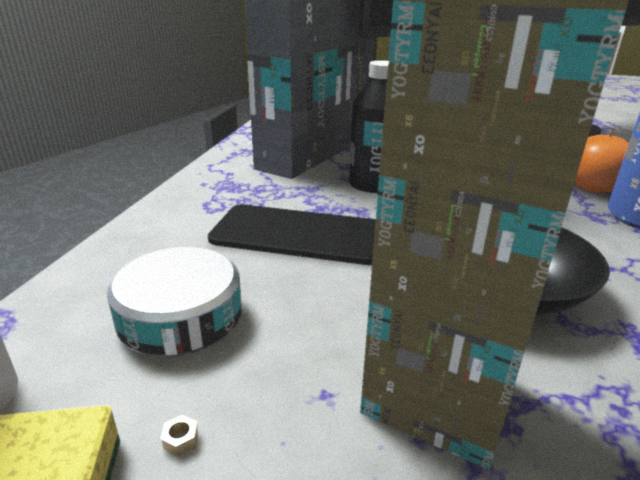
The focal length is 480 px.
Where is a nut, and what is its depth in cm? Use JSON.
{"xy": [183, 442], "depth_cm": 23.6}
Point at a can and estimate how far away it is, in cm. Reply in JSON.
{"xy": [175, 301], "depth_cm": 29.2}
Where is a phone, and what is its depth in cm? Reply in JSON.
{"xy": [296, 233], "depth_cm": 42.7}
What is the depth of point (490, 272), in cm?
18.9
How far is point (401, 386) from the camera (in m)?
0.239
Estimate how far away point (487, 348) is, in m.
0.205
